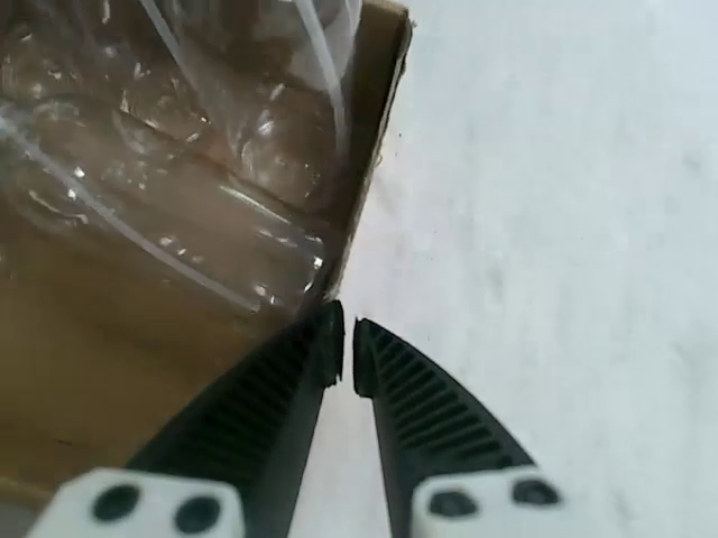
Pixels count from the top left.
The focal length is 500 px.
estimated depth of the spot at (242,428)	91 mm
